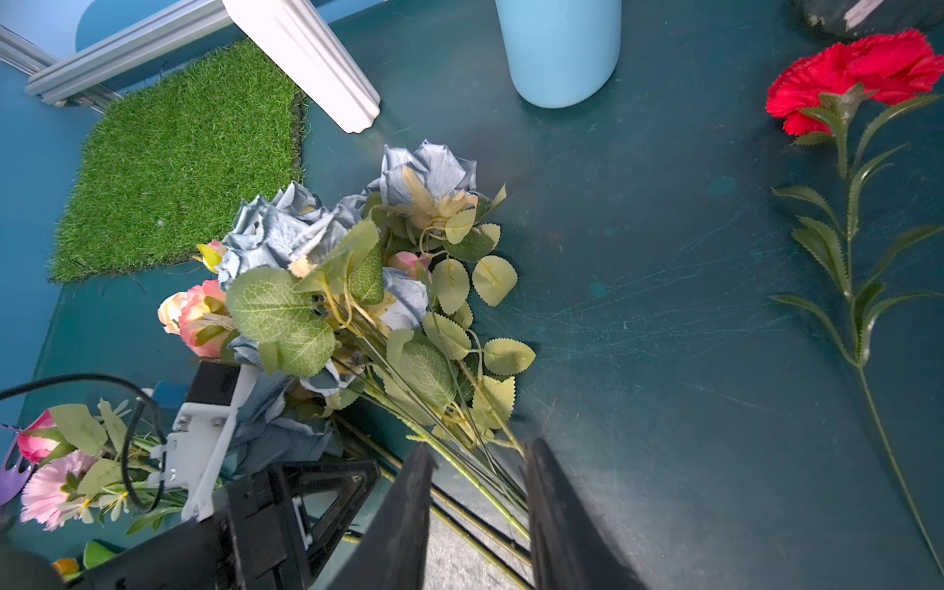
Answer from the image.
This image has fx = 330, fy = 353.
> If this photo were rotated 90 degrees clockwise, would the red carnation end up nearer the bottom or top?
bottom
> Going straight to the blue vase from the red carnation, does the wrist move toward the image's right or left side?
left
